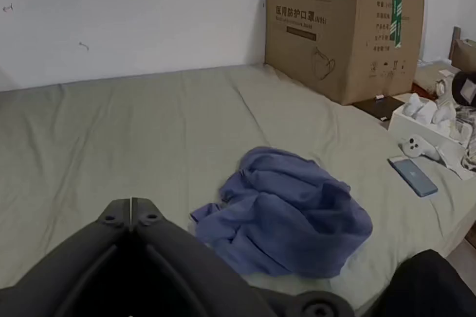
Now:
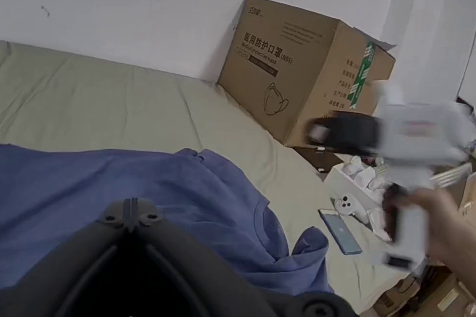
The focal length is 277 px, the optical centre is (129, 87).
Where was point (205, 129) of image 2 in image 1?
[262, 112]
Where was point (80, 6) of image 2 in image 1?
[114, 32]
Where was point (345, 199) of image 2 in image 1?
[412, 141]
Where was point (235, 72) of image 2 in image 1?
[278, 48]
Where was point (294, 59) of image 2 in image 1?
[327, 18]
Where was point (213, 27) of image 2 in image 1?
[244, 11]
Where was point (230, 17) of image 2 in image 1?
out of view
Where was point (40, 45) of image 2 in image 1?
[89, 78]
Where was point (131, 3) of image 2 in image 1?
[159, 14]
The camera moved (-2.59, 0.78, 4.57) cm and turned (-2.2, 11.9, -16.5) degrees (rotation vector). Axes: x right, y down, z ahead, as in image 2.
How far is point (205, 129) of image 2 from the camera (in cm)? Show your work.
In image 1: (262, 112)
Lens distortion: too large to triangulate
Depth ≈ 84.5 cm
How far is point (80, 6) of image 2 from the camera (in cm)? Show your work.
In image 1: (114, 32)
Lens distortion: small
Without the rotation = (114, 32) rotated by (2.2, -11.9, 16.5) degrees = (74, 9)
Parallax in x = 74 - 80 = -6 px, too small to triangulate
Depth ≈ 115.5 cm
